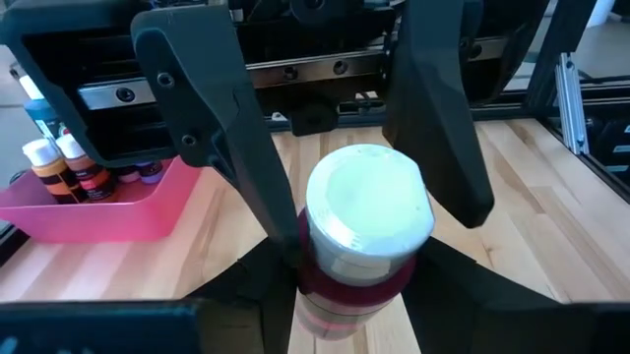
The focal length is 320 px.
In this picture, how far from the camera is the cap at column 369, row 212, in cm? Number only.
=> 6.3
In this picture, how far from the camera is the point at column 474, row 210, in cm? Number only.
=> 8.0
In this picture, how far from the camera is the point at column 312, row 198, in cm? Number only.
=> 6.5
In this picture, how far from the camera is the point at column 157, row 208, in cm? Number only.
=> 34.8
